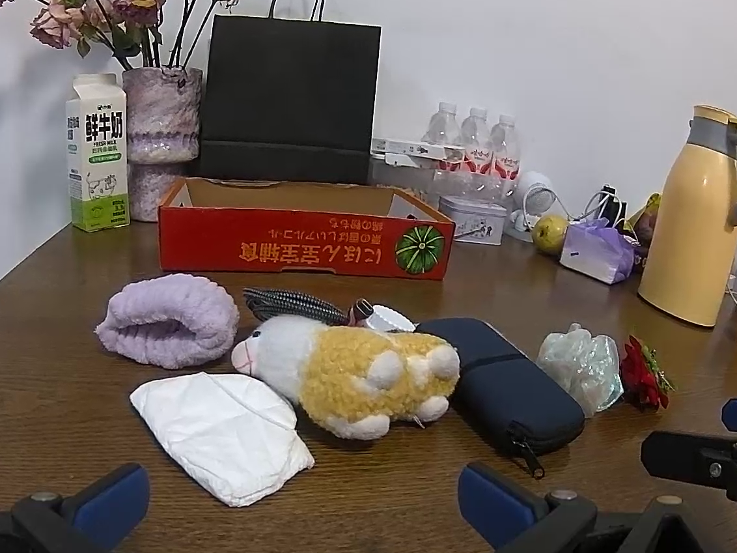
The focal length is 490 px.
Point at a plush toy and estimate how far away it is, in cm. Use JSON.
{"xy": [355, 378], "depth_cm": 24.3}
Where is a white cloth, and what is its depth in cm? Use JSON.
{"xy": [225, 428], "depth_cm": 25.6}
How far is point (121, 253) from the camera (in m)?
0.554
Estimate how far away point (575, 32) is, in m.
0.696
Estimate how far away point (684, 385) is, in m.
0.367
